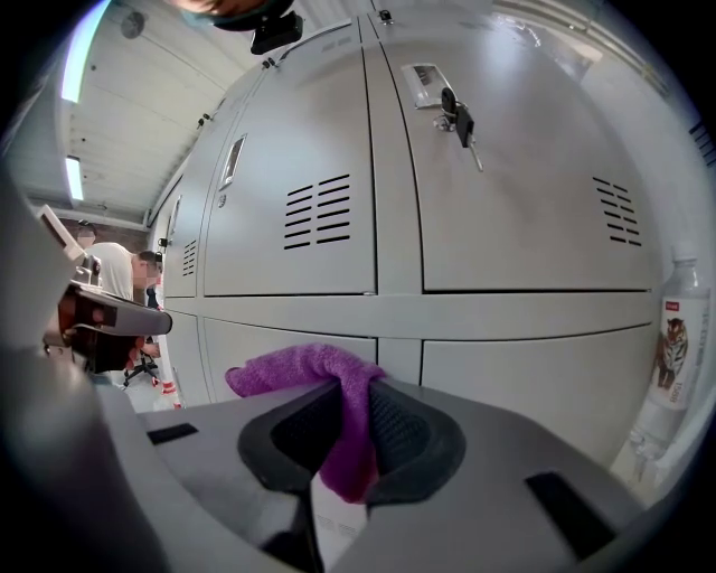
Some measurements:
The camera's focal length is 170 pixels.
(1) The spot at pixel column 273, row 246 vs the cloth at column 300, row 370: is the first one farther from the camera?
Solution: yes
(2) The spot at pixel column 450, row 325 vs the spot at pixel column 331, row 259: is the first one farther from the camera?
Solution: no
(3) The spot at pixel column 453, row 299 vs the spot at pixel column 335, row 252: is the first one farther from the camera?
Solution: no
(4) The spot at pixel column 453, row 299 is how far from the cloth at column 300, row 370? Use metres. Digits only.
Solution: 0.111
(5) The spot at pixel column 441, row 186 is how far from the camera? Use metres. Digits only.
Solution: 0.099
